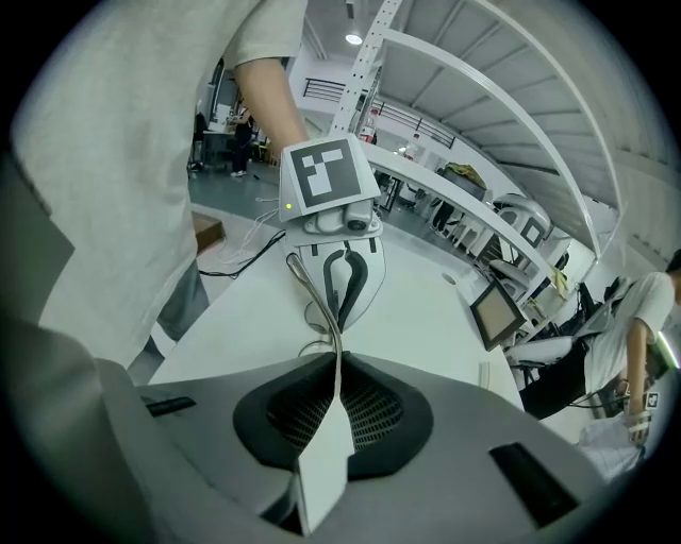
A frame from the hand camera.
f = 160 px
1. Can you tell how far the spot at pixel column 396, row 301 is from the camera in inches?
12.1
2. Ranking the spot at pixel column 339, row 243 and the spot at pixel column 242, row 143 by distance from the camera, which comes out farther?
spot at pixel column 242, row 143
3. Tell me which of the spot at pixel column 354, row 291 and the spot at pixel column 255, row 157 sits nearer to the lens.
spot at pixel column 354, row 291
